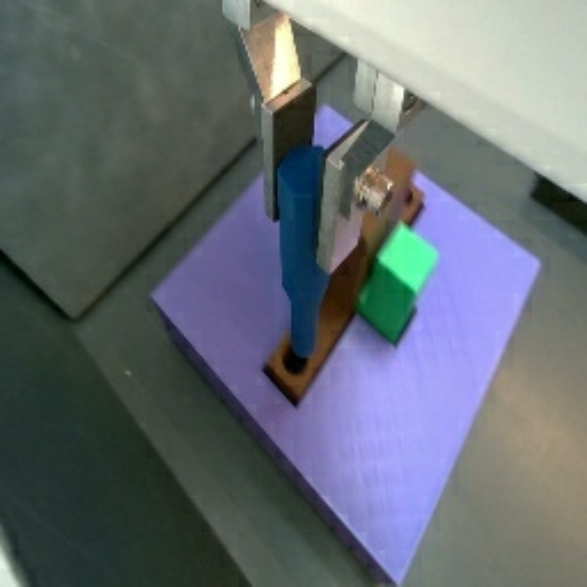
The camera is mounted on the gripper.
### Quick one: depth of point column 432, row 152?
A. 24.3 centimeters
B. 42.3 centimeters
B

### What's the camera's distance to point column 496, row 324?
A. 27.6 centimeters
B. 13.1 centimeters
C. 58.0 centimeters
A

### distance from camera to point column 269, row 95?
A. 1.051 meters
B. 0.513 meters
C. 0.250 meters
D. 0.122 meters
D

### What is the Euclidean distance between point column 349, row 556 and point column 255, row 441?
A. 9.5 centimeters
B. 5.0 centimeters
A

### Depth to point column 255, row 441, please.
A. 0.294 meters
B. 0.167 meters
A

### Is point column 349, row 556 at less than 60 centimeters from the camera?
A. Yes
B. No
A

